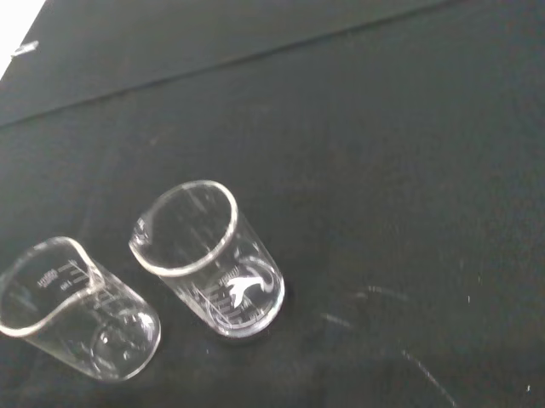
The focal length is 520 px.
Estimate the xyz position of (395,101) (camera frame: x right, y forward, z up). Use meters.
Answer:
(0.103, 0.444, 0.089)

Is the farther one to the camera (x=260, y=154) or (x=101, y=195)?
(x=101, y=195)

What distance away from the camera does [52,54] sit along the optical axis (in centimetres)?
72.8

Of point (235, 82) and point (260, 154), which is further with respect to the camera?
point (235, 82)

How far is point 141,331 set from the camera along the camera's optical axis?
1.276 ft

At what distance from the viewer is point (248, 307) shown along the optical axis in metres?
0.34

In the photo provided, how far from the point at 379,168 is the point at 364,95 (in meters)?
0.09

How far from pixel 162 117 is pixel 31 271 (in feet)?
0.80

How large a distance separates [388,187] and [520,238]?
9.8cm

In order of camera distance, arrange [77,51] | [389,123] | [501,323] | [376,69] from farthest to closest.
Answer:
1. [77,51]
2. [376,69]
3. [389,123]
4. [501,323]

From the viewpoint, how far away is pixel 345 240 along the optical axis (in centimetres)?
37.7

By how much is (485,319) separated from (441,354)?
0.03 meters

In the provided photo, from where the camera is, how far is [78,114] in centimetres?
61.0

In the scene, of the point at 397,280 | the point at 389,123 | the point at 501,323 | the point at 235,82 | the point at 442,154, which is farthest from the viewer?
the point at 235,82

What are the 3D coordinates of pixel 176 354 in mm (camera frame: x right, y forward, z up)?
(-69, 370, -106)

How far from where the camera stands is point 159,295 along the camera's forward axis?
40.8 centimetres

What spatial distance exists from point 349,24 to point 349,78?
85 millimetres

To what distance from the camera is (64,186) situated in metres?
0.54

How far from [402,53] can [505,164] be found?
161mm

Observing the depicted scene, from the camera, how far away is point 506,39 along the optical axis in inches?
17.44

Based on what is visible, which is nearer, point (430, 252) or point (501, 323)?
point (501, 323)

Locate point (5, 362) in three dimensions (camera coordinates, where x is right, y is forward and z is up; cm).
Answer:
(-21.6, 42.1, -12.7)

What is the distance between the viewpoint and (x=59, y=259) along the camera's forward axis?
0.36 m
